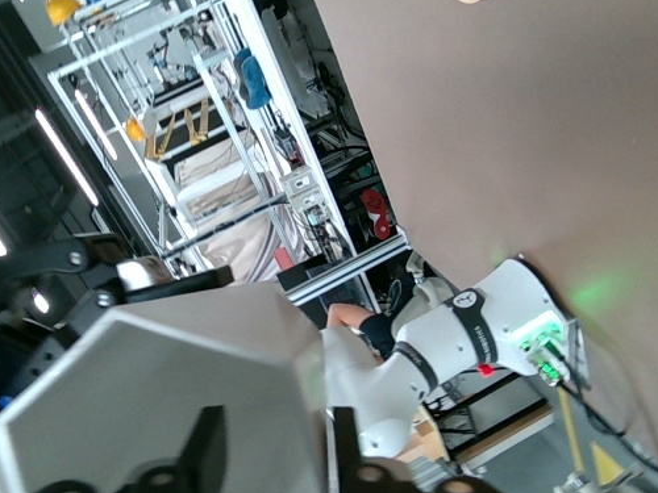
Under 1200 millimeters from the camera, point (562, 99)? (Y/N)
Y
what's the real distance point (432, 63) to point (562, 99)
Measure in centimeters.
Just about 30.5 centimeters.
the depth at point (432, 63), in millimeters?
837 millimeters from the camera.
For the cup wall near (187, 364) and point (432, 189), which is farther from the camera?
The more distant is point (432, 189).
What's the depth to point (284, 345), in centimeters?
It's roughly 16.3 centimeters from the lens.
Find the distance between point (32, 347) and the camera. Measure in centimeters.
Maybe 24.5 centimeters.
